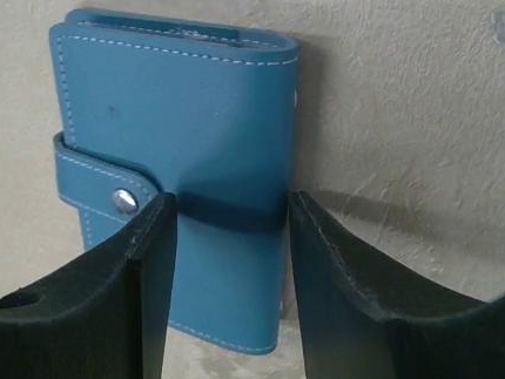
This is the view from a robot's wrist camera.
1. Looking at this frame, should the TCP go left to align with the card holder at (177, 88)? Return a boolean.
true
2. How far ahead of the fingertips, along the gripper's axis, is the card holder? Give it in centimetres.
about 1.6 cm
